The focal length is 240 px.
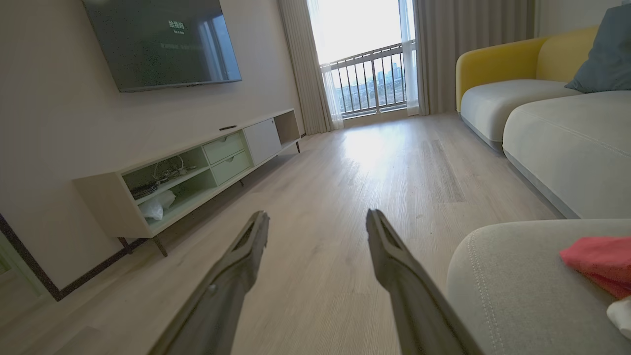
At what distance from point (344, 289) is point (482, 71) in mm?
2399

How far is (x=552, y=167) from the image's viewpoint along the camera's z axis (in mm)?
868

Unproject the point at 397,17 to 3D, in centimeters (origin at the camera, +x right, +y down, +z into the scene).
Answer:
(104.2, -201.6, 305.8)

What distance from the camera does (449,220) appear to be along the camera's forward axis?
1.042m

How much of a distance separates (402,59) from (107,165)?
3301mm

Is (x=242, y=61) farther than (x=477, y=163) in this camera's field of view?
Yes

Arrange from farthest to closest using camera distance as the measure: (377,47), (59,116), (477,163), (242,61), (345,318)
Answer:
(377,47) > (242,61) > (477,163) > (59,116) > (345,318)

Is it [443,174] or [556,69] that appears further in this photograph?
[556,69]

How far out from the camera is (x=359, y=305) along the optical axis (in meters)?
0.752

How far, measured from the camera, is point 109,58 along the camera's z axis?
1306 mm

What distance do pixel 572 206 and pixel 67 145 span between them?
83.79 inches

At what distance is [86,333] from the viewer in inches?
35.38

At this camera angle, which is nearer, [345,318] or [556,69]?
[345,318]

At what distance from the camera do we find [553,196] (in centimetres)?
88.5

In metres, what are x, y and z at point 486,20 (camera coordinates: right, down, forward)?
(1.935, -1.765, 2.682)

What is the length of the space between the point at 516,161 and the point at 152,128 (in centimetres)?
212.9

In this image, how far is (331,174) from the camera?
74.62 inches

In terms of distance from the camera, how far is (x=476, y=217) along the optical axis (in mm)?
1018

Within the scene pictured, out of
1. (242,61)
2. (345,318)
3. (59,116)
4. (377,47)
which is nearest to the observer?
(345,318)

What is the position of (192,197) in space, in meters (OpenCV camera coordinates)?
(-0.770, 0.131, 1.534)

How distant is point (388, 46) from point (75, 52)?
315.4 cm

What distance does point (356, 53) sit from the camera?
334.1 cm

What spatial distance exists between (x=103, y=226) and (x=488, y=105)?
2379 mm
